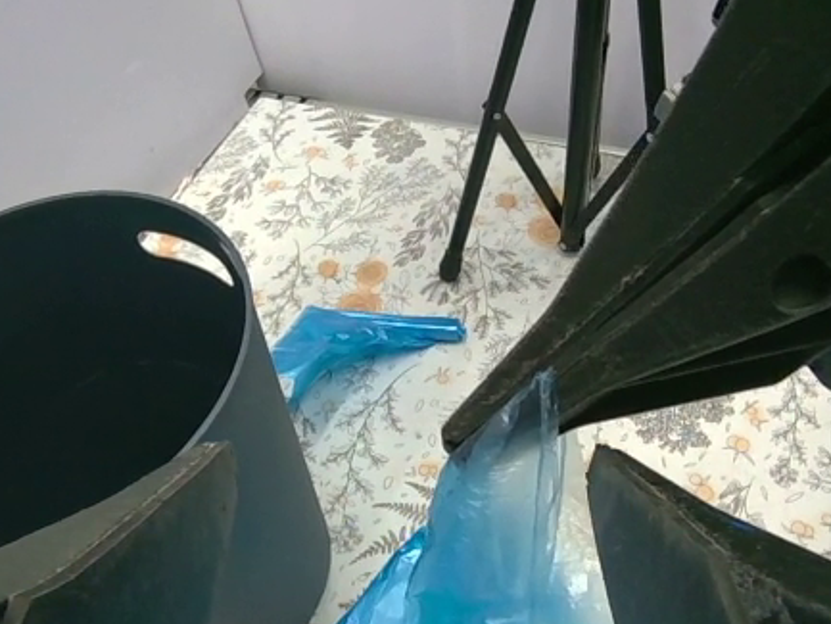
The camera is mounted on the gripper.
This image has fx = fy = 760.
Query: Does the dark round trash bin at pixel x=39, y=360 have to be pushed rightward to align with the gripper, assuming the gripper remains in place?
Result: yep
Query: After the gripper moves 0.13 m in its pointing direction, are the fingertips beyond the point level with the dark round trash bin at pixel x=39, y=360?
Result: nope
